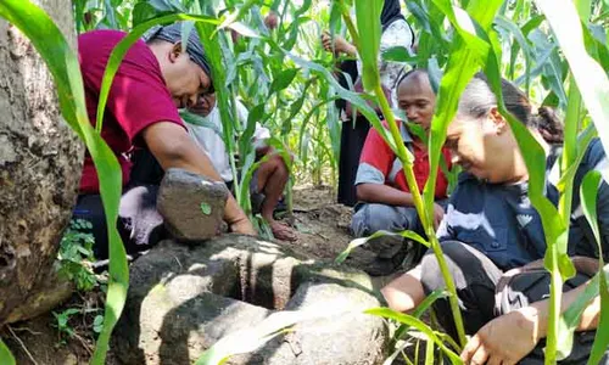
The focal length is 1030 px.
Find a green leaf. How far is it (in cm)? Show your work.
Location: (375, 236)
Edge pixels: (334, 260), (418, 234)
Span in the image = √((418 − 334)² + (260 − 234)²) = 88 px
Physical span ≈ 25.4 cm
Depth = focal length × physical span ÷ span in the image = 1030 × 25.4 ÷ 88 = 297.3 cm
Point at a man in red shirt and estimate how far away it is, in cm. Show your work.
Location: (145, 128)
Edge pixels: (140, 250), (157, 28)
Span in the image = √((157 − 140)² + (250 − 28)²) = 223 px
Physical span ≈ 73.8 cm
Depth = focal length × physical span ÷ span in the image = 1030 × 73.8 ÷ 223 = 340.9 cm
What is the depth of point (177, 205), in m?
3.135
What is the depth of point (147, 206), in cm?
342.7
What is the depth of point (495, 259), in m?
3.295
